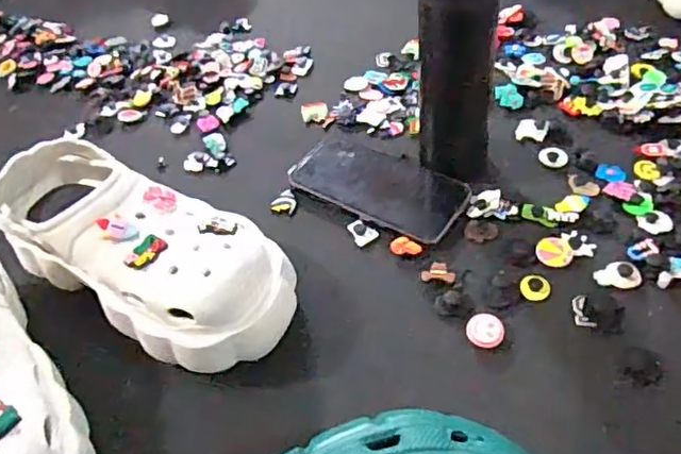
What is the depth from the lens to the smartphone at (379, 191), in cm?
57.2
